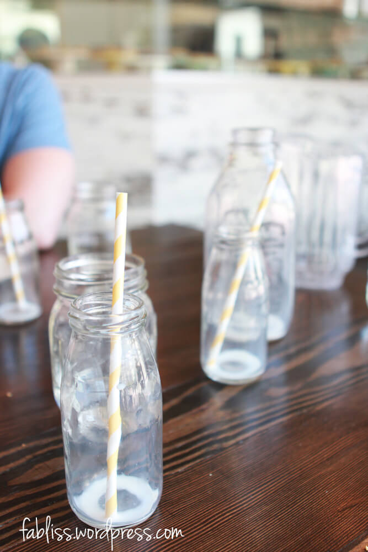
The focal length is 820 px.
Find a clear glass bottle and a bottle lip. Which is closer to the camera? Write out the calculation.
Clear glass bottle: pixel (96, 413), depth ≈ 49.8 cm
Bottle lip: pixel (96, 272), depth ≈ 65.4 cm
Depths: 49.8 < 65.4
Answer: clear glass bottle
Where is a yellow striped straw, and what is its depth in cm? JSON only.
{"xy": [116, 358], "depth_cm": 47.5}
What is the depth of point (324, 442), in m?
0.58
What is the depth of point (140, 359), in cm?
50.5
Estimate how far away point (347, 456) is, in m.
0.56
